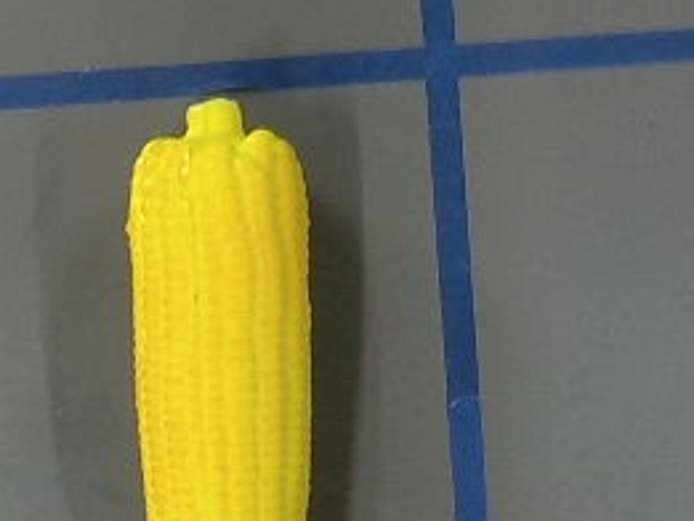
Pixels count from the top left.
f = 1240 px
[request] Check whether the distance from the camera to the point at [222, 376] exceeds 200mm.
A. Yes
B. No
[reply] A
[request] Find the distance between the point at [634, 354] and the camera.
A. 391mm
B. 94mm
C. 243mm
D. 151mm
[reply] A
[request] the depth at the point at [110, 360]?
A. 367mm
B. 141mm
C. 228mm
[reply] A
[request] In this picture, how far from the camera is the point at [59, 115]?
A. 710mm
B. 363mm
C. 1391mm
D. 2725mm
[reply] B
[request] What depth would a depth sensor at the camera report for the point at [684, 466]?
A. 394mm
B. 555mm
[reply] A
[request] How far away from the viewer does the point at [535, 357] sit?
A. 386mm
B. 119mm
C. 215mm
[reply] A
